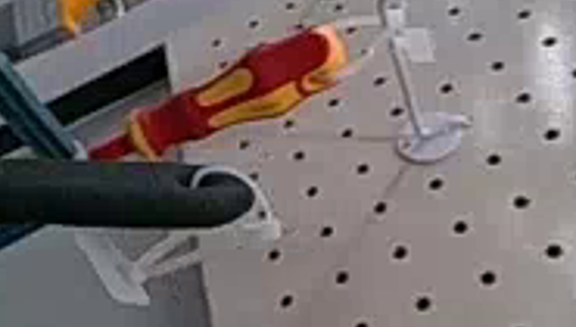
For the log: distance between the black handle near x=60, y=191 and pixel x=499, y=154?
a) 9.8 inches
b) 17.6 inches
a)
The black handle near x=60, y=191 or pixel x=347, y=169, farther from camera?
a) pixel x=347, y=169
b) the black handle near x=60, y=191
a)
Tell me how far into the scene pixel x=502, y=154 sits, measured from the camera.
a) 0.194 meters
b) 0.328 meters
b)
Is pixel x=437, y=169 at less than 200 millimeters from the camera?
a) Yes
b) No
b)
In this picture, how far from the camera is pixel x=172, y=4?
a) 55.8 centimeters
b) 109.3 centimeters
a)
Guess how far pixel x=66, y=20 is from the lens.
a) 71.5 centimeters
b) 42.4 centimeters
b)
